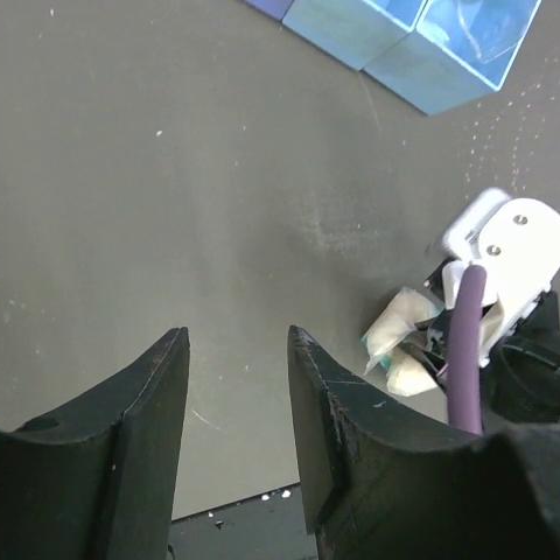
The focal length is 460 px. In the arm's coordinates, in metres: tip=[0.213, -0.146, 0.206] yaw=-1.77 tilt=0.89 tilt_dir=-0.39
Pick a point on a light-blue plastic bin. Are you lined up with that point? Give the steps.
Light-blue plastic bin: at (456, 57)
Going straight down, the gripper lands at: (180, 307)
Offset right in the image ≈ 0.171 m
Offset up in the image ≈ 0.163 m
Image right, in the arm's axes = (cos(yaw), sin(yaw)) = (cos(-1.77), sin(-1.77)) = (-0.198, -0.980)
Image up, in the arm's axes = (-sin(yaw), cos(yaw)) = (0.980, -0.198)
Move = offset right * image right + offset up * image up = 0.171 * (-0.198, -0.980) + 0.163 * (0.980, -0.198) = (0.126, -0.200) m
Target = tip + move = (0.213, -0.146) + (0.126, -0.200) = (0.339, -0.346) m
Distance to move = sqrt(0.126^2 + (-0.200)^2) = 0.236 m
Lined up (within 0.02 m)? 0.236 >= 0.02, so no
